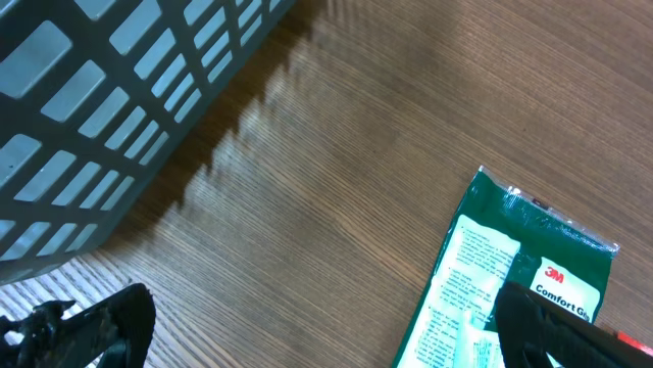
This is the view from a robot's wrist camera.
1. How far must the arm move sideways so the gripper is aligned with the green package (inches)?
Right: 5.9 inches.
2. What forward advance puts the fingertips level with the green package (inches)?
5.8 inches.
